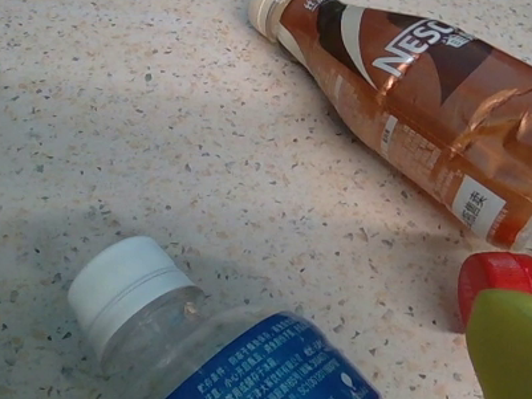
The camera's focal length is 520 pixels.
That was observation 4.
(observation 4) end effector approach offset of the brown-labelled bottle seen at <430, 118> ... 9.2 centimetres.
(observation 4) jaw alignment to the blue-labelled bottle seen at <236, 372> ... 0.6 centimetres to the right, 2.1 centimetres down.
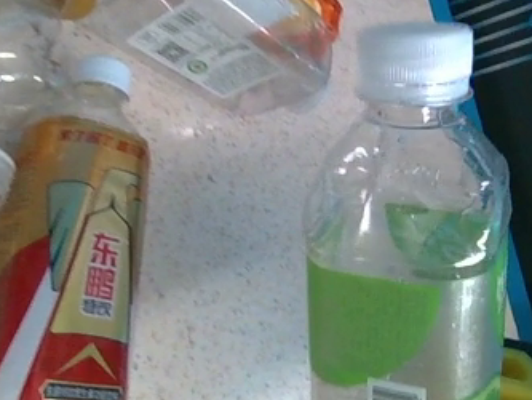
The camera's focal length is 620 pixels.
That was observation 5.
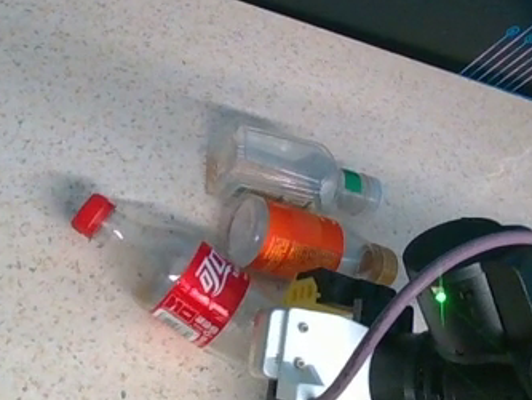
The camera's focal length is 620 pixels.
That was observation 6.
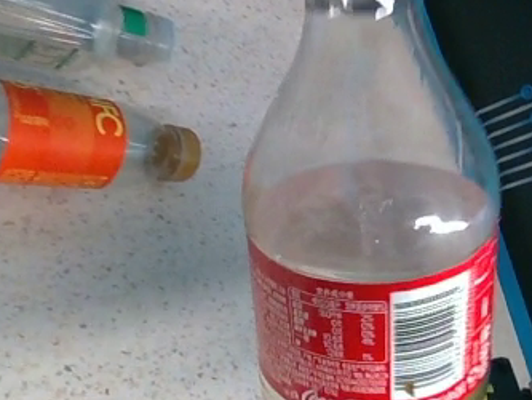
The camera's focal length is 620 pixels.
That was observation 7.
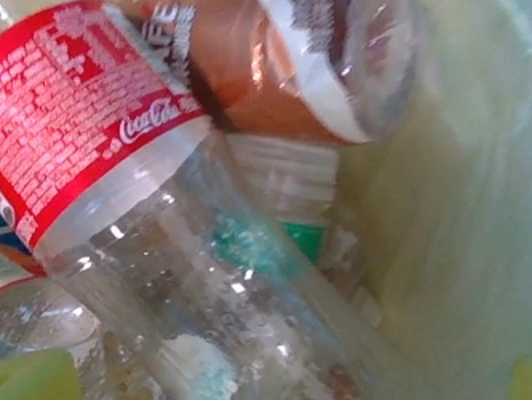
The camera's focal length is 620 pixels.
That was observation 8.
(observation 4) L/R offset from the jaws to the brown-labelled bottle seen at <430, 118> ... 7.5 centimetres to the right.
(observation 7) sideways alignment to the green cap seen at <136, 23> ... 10.9 centimetres to the left.
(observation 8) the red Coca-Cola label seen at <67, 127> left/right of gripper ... Left.
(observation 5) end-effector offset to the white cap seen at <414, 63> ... 3.2 centimetres to the right, 1.9 centimetres up, 9.2 centimetres forward.
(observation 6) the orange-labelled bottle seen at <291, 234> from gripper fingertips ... 38.9 centimetres.
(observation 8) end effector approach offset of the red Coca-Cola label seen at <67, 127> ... 7.1 centimetres.
